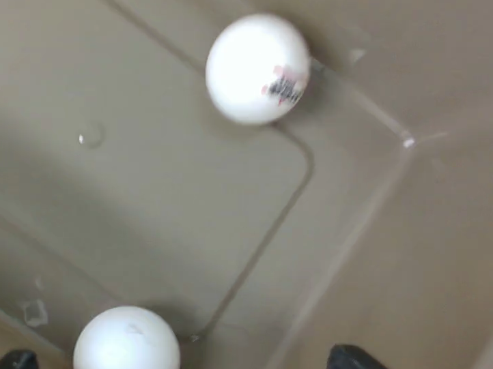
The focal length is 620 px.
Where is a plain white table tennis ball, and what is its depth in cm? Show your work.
Pixel: (126, 361)
Edges: (72, 360), (180, 360)
Size in the image = 180 - 72 = 108 px
Actual size ≈ 4.0 cm
Depth = focal length · actual size / size in the image = 620 · 4.0 / 108 = 23.0 cm
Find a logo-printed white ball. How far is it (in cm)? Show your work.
Pixel: (257, 68)
Edges: (217, 109), (297, 30)
Size in the image = √((297 - 217)² + (109 - 30)²) = 112 px
Actual size ≈ 4.1 cm
Depth = focal length · actual size / size in the image = 620 · 4.1 / 112 = 22.7 cm
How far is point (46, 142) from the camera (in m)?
0.248
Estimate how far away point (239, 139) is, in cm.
26.0
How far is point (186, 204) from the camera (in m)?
0.256
